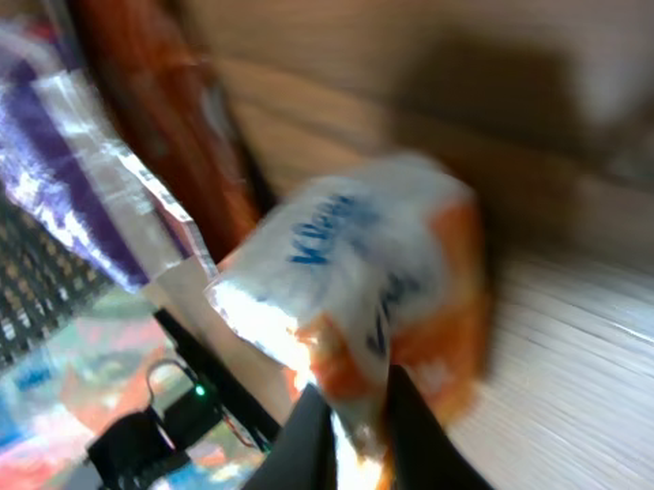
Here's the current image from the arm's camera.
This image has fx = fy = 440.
Operator: camera to the surface at (519, 274) distance pls
1) 16.0 centimetres
2) 8.6 centimetres
Robot: 2)
Operator: What is the distance between the camera and the surface at (459, 60)?
1) 10.2 centimetres
2) 7.0 centimetres
3) 14.7 centimetres
4) 4.8 centimetres
Robot: 2)
Operator: What is the depth value of the surface at (602, 290)?
1) 3.7 centimetres
2) 7.4 centimetres
3) 14.8 centimetres
Robot: 2)
Operator: Distance of the surface at (196, 67) from the lens?
1) 13.9 centimetres
2) 30.1 centimetres
Robot: 1)
Operator: Tell me if the surface at (274, 30) is beyond 20 centimetres from the camera.
1) No
2) Yes
Robot: 1)
Operator: Given the surface at (18, 195) and the surface at (12, 127), return the one farther from the camera.
1) the surface at (18, 195)
2) the surface at (12, 127)
Robot: 1)
